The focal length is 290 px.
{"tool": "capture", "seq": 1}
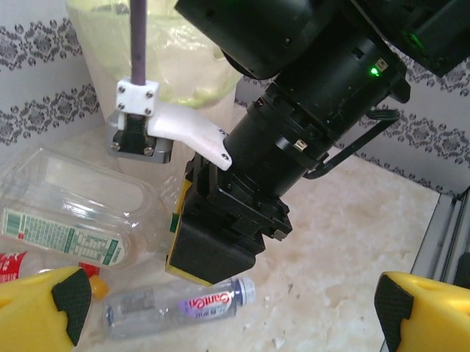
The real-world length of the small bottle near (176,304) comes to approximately 19cm.
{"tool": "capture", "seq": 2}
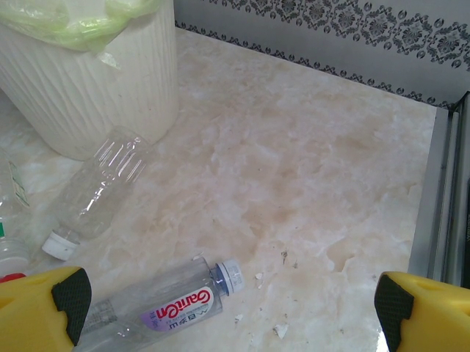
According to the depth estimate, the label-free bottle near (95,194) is 33cm from the camera.
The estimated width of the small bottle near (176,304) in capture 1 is 6cm.
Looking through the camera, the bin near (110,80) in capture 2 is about 31cm away.
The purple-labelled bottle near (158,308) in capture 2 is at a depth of 25cm.
